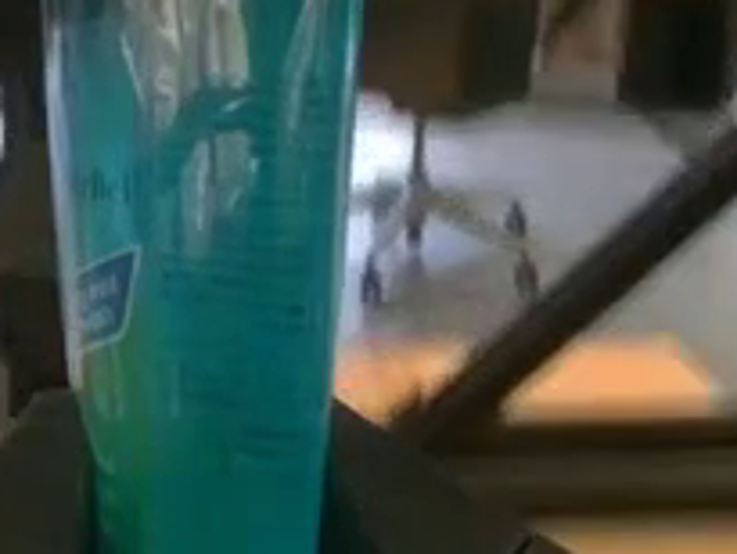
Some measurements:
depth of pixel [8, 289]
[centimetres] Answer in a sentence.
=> Pixel [8, 289] is at a depth of 46.5 centimetres.
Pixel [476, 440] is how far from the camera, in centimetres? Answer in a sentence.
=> In this image, the depth of pixel [476, 440] is roughly 59.5 centimetres.
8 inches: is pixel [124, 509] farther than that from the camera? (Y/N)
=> N
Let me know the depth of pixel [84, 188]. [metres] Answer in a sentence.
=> From the viewpoint of this photo, pixel [84, 188] is 0.090 metres away.
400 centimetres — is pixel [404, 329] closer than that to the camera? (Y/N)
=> Y
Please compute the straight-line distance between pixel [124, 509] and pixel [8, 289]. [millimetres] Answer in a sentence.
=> The actual distance between pixel [124, 509] and pixel [8, 289] is close to 395 millimetres.
